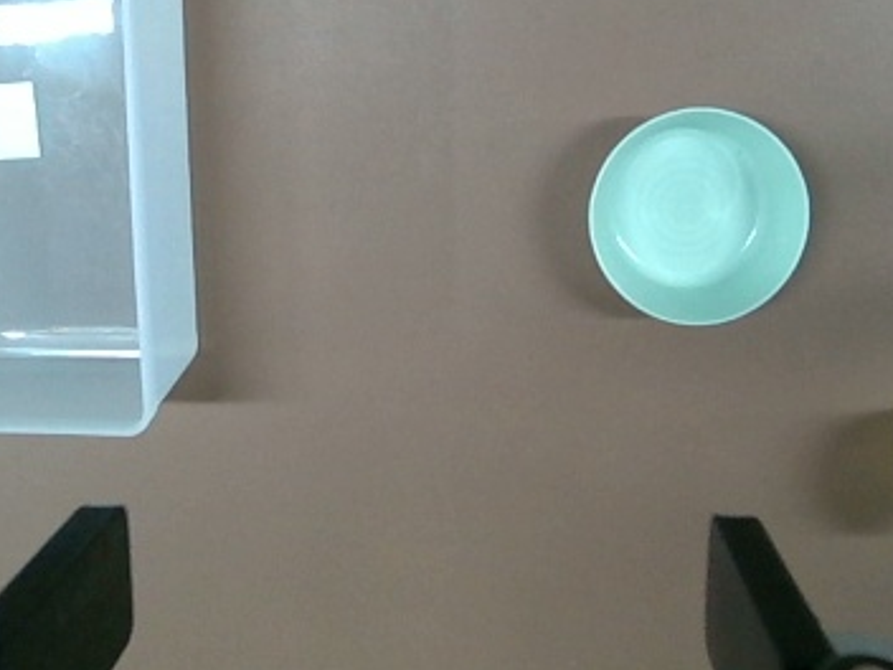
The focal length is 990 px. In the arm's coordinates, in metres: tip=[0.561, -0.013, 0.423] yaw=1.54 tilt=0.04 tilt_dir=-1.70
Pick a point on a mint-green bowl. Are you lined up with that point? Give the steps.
Mint-green bowl: at (696, 211)
Where the gripper would land: (497, 242)
Error right in the image ≈ 0.118 m
Error up in the image ≈ 0.017 m
Image right, in the arm's axes = (cos(yaw), sin(yaw)) = (cos(1.54), sin(1.54)) = (0.031, 1.000)
Image up, in the arm's axes = (-sin(yaw), cos(yaw)) = (-1.000, 0.031)
Move = error right * image right + error up * image up = 0.118 * (0.031, 1.000) + 0.017 * (-1.000, 0.031) = (-0.013, 0.119) m
Target = tip + move = (0.561, -0.013) + (-0.013, 0.119) = (0.548, 0.106) m
Length of the move = sqrt((-0.013)^2 + 0.119^2) = 0.120 m
Lined up (within 0.02 m)? 0.120 >= 0.02, so no
